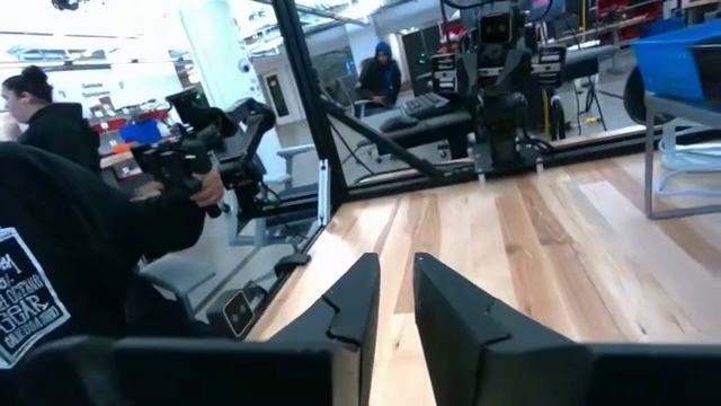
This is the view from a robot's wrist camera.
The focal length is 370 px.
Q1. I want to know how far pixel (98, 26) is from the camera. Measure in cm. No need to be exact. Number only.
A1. 401

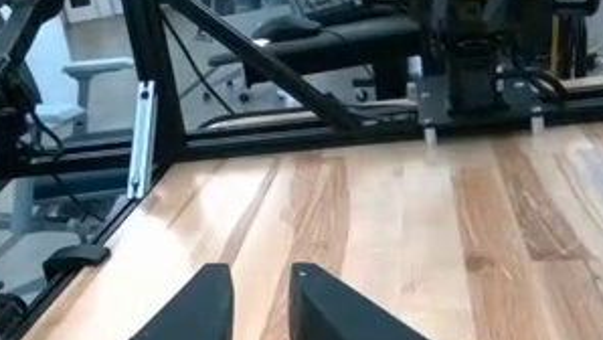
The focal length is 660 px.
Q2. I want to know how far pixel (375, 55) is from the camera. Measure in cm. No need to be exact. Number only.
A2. 116

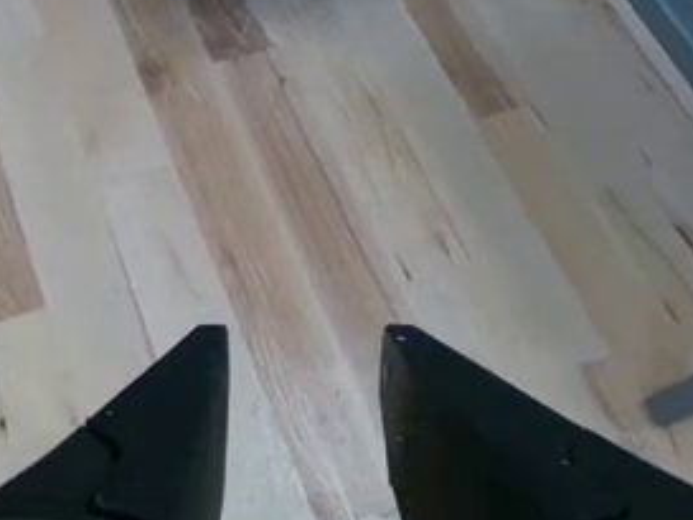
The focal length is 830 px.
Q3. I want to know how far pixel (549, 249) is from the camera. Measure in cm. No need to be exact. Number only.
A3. 47

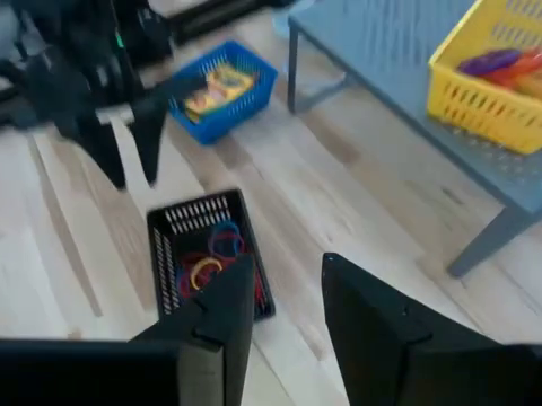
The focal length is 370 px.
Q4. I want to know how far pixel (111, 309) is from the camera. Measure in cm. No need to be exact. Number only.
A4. 41

